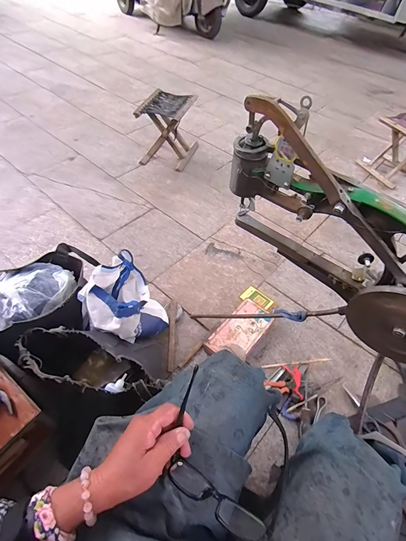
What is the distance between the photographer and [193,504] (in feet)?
1.176

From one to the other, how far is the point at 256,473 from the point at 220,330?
14.40 inches

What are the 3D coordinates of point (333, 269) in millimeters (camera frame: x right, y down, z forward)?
(236, -3, 536)

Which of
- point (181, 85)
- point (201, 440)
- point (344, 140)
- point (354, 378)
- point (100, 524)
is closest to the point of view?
point (100, 524)

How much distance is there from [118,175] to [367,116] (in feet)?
5.060

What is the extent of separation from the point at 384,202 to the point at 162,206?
37.94 inches

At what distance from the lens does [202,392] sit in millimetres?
420

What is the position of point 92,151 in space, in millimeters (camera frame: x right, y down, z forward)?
(-540, -583, 1460)

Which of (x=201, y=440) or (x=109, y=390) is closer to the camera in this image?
(x=201, y=440)

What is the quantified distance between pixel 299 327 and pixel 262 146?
0.652 metres

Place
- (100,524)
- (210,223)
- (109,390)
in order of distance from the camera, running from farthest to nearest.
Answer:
1. (210,223)
2. (109,390)
3. (100,524)

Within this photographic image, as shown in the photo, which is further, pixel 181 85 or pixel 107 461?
pixel 181 85

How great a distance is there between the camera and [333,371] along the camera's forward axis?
87.2 cm

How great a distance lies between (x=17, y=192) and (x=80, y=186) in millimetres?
259

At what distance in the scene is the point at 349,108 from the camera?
1867mm

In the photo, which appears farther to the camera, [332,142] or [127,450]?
[332,142]

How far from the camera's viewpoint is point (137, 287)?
0.819 meters

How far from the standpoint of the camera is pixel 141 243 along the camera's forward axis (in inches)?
44.81

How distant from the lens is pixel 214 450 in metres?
0.384

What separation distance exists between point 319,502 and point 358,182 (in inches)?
16.74

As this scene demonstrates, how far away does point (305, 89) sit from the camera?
2023 mm

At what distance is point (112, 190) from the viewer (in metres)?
1.305

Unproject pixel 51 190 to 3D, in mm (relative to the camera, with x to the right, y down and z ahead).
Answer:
(-657, -345, 1291)
